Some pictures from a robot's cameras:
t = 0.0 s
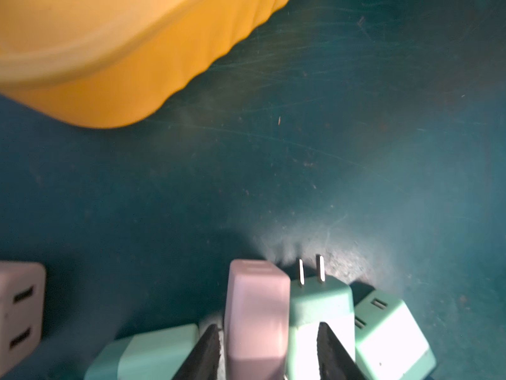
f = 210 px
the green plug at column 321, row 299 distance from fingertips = 2.9 cm
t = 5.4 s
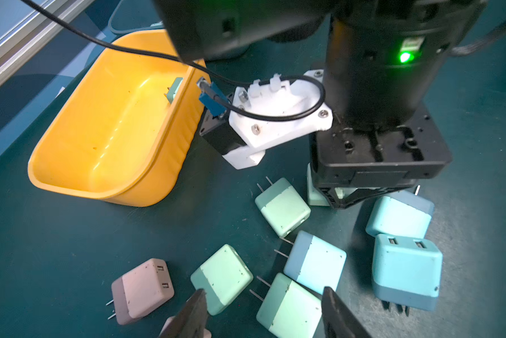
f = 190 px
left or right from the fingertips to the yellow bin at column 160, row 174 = left
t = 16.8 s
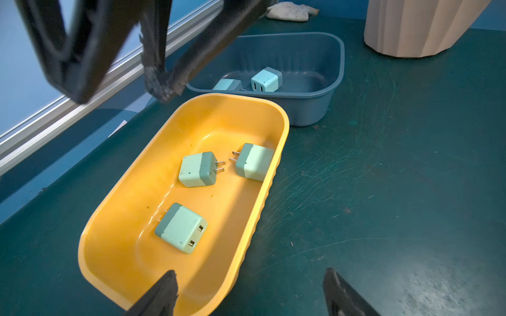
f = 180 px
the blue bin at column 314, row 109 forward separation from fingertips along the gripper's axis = 18.9 cm
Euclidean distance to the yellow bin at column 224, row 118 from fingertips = 21.6 cm
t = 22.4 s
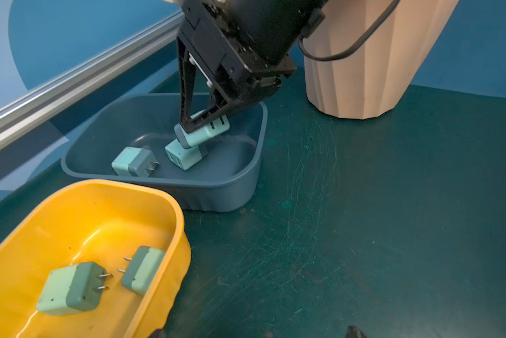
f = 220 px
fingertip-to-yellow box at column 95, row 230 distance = 24.7 cm
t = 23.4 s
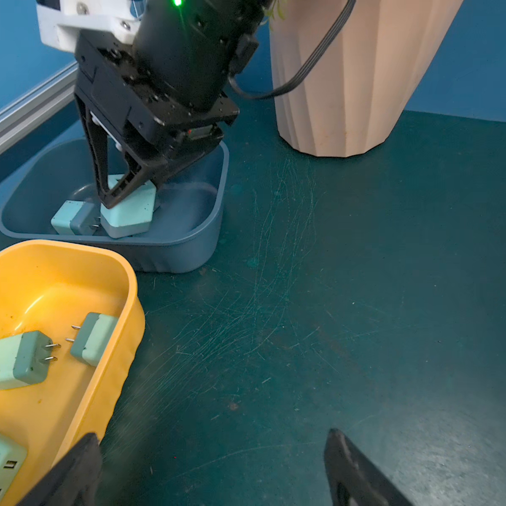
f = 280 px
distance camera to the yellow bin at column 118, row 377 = 22.0 cm
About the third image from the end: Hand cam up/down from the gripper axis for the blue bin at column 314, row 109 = up
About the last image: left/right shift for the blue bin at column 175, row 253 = left: 3.5 cm
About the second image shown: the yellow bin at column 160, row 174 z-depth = 20.1 cm
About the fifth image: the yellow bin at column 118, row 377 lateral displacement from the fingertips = left: 7.2 cm
